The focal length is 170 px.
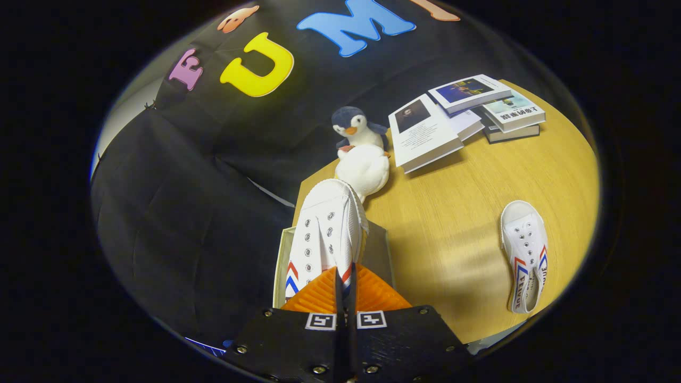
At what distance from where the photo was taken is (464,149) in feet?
1.118

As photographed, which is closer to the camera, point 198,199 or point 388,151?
point 388,151

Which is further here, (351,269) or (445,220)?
(445,220)

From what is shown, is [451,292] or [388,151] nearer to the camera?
[451,292]

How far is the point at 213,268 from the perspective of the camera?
60.9 centimetres

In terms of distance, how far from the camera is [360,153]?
440 millimetres

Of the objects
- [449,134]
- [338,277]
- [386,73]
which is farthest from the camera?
[386,73]

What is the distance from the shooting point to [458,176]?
1.084ft

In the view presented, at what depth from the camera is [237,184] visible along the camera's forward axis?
867 mm

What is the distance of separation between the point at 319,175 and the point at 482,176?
0.664 meters

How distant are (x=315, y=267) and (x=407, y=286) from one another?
0.848ft

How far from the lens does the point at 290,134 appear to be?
2.347 feet

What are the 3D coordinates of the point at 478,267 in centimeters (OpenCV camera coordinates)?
(23.7, 14.1, 21.9)

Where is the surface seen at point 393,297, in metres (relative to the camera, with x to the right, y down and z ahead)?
(0.030, 0.071, 0.089)

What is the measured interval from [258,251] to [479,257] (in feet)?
3.203

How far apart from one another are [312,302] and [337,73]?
71.1 cm

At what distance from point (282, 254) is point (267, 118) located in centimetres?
64.7

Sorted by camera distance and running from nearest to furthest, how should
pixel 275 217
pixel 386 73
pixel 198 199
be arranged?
pixel 386 73 → pixel 198 199 → pixel 275 217

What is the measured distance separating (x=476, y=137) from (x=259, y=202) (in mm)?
1070

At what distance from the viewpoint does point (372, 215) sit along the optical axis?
0.457 metres

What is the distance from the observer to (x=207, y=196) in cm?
71.0

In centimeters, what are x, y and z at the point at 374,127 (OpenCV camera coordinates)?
(8.8, -24.1, 47.3)

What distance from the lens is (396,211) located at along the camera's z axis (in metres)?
0.411
